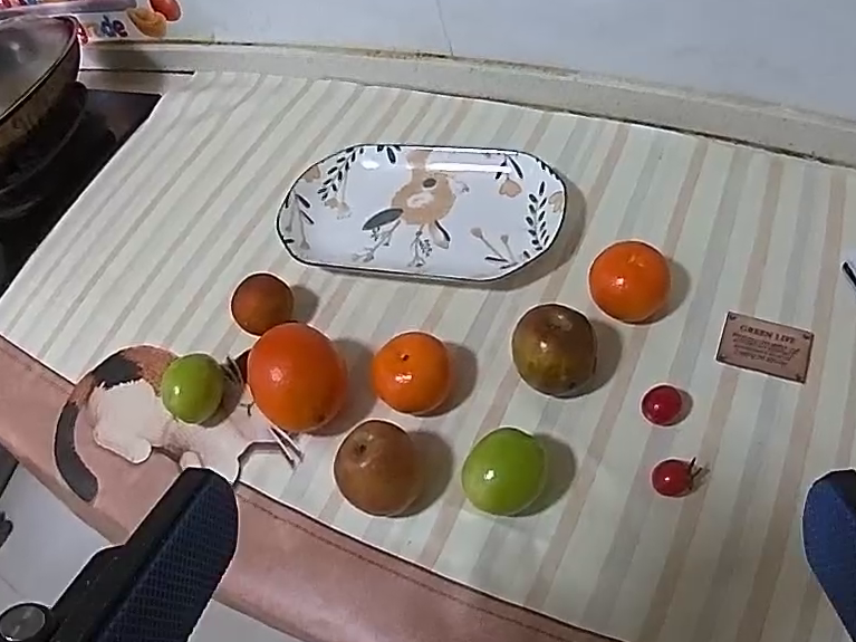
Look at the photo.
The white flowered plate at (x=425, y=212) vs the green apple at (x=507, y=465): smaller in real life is the green apple.
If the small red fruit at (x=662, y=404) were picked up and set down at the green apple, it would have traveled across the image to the left.
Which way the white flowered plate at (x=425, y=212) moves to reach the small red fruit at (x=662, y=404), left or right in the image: right.
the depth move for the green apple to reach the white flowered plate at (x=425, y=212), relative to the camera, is farther
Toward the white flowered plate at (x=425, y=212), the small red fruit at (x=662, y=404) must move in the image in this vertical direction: up.
